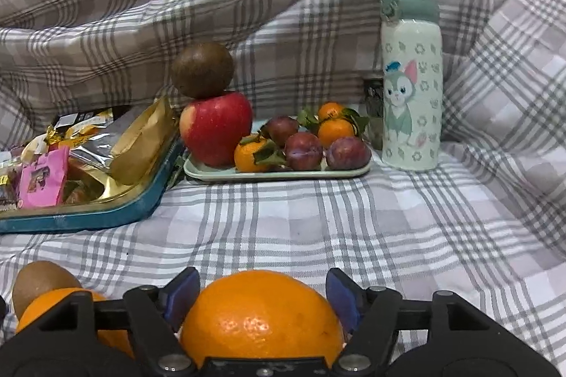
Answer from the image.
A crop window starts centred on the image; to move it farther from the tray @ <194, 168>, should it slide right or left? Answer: right
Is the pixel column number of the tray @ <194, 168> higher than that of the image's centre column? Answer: no
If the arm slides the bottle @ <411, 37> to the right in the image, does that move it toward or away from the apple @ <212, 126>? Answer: away from
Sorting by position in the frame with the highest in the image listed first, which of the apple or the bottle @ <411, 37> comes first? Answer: the bottle
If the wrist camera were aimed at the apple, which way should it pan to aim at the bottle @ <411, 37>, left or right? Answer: right
